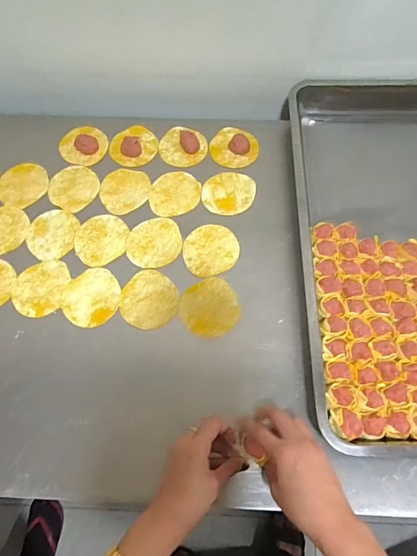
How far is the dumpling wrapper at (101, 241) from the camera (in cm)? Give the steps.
Edges: (74, 240), (126, 240)
Physical size ≈ 7.9 cm
Apparent size = 126 - 74 = 52 px
Focal length ≈ 410 px
Distance = focal length * physical size / apparent size = 410 * 7.9 / 52 = 62.3 cm
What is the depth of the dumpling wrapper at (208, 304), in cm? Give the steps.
Edges: (177, 309), (240, 309)
Physical size ≈ 8.6 cm
Apparent size = 240 - 177 = 63 px
Distance = focal length * physical size / apparent size = 410 * 8.6 / 63 = 56.0 cm
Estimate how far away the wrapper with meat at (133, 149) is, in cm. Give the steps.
Edges: (109, 146), (158, 146)
Physical size ≈ 8.4 cm
Apparent size = 158 - 109 = 49 px
Distance = focal length * physical size / apparent size = 410 * 8.4 / 49 = 70.3 cm
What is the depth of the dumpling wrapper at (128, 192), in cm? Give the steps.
Edges: (99, 192), (149, 192)
Physical size ≈ 8.1 cm
Apparent size = 149 - 99 = 50 px
Distance = focal length * physical size / apparent size = 410 * 8.1 / 50 = 66.4 cm
